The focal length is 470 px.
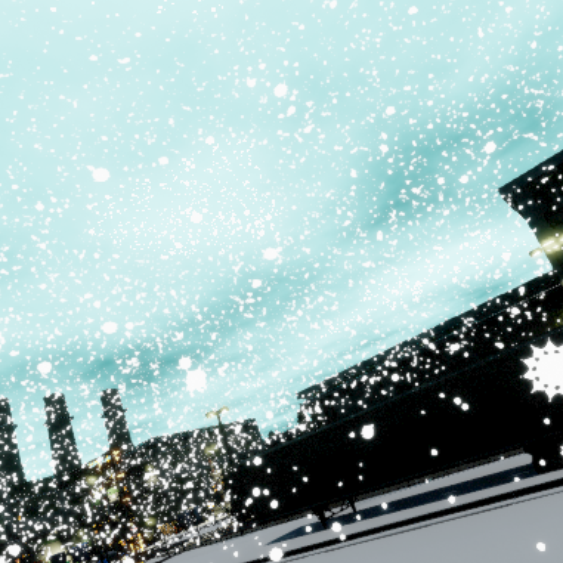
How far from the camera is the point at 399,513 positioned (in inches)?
600

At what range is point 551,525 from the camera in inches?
354

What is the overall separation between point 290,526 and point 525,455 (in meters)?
13.0

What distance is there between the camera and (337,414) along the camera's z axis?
2041 inches

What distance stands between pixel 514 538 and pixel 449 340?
3607 centimetres

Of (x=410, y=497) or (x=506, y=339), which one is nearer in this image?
(x=410, y=497)

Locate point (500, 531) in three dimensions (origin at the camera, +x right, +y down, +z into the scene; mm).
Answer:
(4916, 5629, 9896)

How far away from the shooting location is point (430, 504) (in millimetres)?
14745

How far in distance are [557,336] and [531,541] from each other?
6609mm

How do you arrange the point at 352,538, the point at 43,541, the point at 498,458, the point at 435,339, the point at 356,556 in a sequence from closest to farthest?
the point at 356,556, the point at 352,538, the point at 498,458, the point at 435,339, the point at 43,541

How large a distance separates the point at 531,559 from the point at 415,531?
5.93m

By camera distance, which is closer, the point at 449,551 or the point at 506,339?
the point at 449,551

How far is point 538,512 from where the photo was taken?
33.7 feet

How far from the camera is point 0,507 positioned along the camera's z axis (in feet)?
31.5

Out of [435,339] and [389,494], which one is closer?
[389,494]

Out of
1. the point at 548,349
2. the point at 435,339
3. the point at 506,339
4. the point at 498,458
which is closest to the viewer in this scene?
the point at 548,349

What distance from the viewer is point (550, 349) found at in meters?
1.42

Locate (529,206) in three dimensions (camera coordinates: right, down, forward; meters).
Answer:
(17.17, -4.98, 32.27)

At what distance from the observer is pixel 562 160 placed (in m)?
30.9

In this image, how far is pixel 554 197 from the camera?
104ft

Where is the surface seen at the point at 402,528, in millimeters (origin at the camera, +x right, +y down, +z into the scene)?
(3719, 7568, 13606)

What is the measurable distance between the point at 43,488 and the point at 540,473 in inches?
3233

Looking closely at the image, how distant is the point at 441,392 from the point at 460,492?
341 cm
